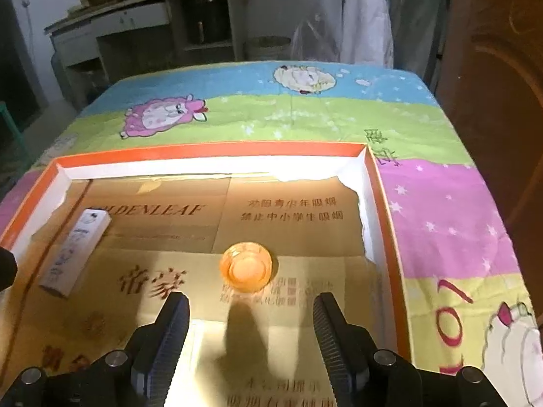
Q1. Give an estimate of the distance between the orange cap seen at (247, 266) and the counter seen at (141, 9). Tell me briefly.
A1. 166.0 cm or so.

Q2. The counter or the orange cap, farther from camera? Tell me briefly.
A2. The counter, by depth.

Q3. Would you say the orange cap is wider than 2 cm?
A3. yes

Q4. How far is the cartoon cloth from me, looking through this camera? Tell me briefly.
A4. 20.3 cm.

